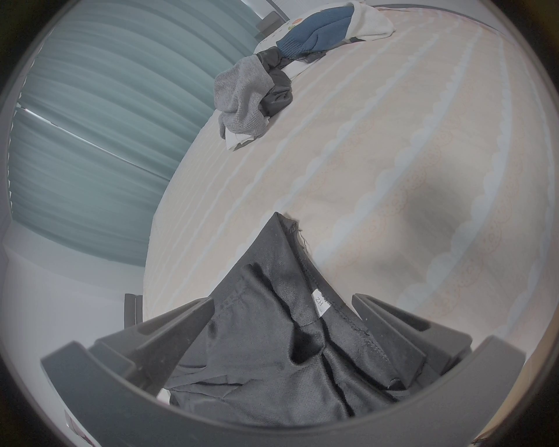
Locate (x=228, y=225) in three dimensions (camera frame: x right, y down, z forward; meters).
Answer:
(-0.081, 0.002, 0.237)

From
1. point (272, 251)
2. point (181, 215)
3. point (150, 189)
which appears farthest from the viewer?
point (150, 189)

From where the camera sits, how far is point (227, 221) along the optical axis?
0.244 metres

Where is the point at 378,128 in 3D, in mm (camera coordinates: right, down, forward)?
(105, -100, 124)

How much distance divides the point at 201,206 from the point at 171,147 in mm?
1274

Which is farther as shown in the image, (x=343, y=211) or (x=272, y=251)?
(x=272, y=251)

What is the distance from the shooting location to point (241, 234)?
209 mm

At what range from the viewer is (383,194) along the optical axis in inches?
4.33

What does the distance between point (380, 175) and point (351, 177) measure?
2.7 cm

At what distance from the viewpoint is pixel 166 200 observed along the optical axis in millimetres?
830

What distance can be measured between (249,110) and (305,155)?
14.4 cm

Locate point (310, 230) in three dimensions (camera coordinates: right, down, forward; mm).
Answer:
(31, 6, 144)

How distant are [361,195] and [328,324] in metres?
0.114

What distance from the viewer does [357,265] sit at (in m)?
0.109

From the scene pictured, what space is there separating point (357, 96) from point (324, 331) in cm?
27.4

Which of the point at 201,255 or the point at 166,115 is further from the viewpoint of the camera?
the point at 166,115

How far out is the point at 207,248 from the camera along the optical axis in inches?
10.39

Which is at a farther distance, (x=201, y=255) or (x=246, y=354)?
(x=201, y=255)

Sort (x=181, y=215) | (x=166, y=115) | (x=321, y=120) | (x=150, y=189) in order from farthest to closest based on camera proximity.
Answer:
(x=150, y=189), (x=166, y=115), (x=181, y=215), (x=321, y=120)

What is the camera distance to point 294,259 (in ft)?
0.444

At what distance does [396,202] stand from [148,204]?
1.954m

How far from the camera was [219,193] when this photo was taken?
296 millimetres

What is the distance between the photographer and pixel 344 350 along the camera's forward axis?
0.090 metres
